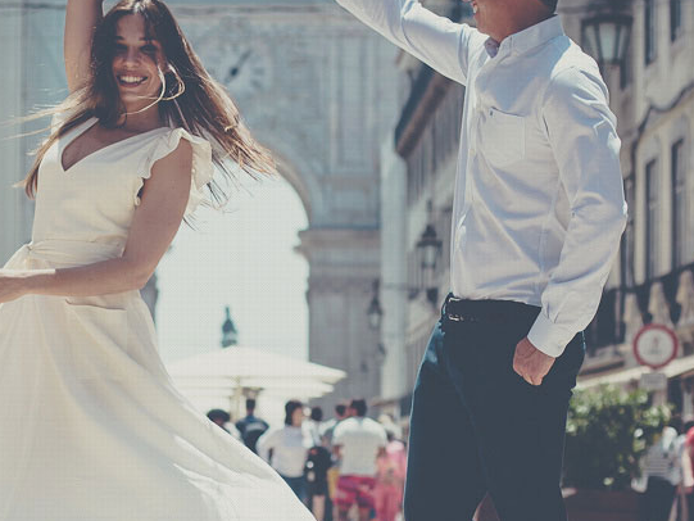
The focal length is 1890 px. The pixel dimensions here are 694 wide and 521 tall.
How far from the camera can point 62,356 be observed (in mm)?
4118

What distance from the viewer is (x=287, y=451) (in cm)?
1898

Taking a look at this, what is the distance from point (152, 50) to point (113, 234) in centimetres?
43

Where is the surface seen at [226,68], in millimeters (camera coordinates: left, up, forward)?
(4381, 6954, 68798)

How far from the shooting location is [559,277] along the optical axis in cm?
384

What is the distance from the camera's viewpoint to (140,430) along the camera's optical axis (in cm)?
406

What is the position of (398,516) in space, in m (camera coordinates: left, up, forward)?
(-0.68, -3.40, 25.06)

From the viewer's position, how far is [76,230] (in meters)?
4.19

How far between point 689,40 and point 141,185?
22.3 metres

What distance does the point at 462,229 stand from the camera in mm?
4141

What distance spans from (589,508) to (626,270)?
15948 millimetres

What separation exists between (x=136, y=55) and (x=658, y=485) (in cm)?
1346

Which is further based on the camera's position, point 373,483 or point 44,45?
point 44,45

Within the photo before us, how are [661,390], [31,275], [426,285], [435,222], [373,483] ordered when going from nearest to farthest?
[31,275] → [373,483] → [661,390] → [426,285] → [435,222]

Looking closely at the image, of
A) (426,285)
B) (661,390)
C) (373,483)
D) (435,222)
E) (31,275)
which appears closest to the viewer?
(31,275)

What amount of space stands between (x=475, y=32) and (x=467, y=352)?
31.8 inches

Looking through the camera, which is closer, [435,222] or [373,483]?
[373,483]

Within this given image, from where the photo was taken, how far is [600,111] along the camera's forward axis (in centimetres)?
397

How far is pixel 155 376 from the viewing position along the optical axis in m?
4.18

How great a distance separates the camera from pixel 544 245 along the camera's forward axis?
13.2ft

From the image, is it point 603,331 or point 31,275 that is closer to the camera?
point 31,275

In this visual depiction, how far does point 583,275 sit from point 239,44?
65.4 meters

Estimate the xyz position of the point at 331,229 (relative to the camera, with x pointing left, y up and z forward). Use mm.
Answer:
(581, 1172, 70889)
